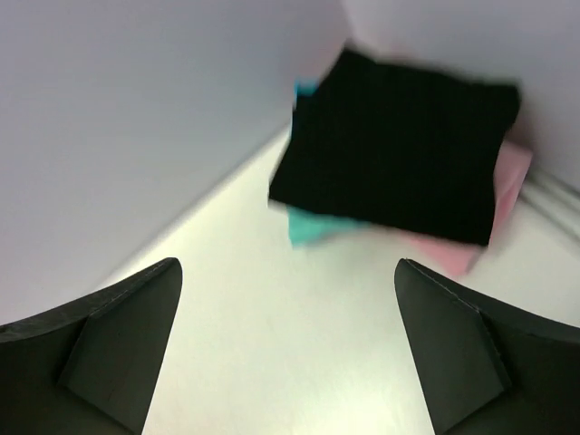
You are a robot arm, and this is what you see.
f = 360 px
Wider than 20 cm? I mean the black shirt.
yep

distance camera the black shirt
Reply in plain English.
It's roughly 41.7 cm from the lens.

